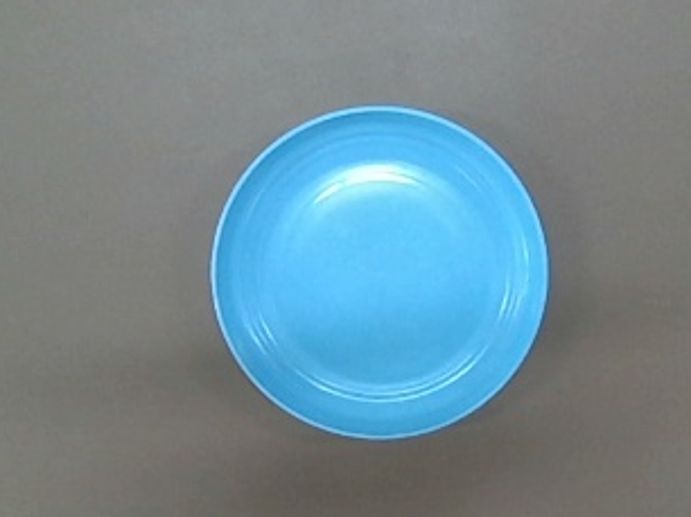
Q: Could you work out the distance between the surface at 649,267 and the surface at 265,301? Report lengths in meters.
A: Looks like 0.24 m.
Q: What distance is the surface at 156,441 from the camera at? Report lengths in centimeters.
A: Looks like 55 cm.
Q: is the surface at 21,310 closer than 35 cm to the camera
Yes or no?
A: no
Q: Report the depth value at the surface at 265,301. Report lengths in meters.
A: Close to 0.53 m.
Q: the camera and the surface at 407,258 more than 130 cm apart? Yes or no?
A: no
